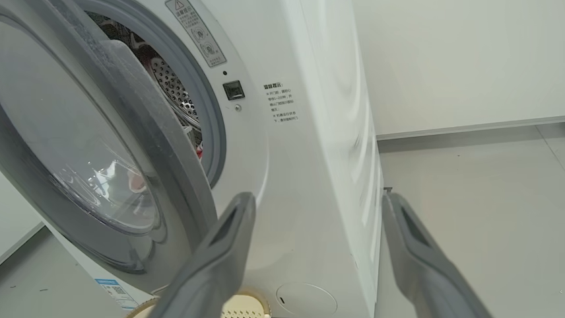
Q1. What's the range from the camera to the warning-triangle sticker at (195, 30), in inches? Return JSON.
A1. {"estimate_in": 15.4}

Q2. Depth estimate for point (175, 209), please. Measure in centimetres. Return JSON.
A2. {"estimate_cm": 29.4}

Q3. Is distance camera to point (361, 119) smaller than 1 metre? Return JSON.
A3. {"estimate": true}

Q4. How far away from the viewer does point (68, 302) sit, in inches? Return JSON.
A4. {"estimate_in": 36.3}

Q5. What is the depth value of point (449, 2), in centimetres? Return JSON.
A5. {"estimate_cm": 81.1}

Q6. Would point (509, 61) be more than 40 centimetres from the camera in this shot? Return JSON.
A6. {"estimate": true}

